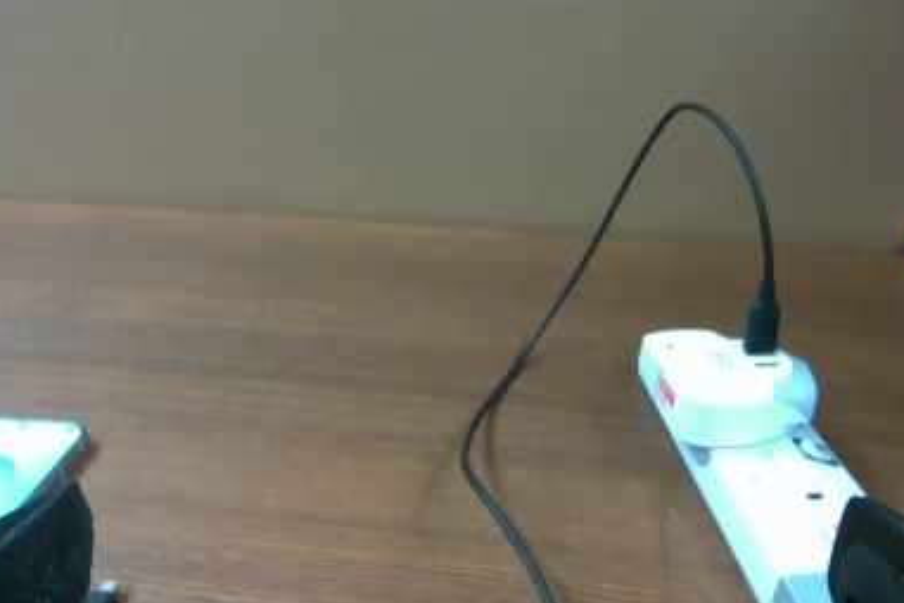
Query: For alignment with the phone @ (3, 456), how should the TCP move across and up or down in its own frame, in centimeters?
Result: left 21.9 cm, down 16.8 cm
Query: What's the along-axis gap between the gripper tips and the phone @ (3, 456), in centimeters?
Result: roughly 21.5 cm
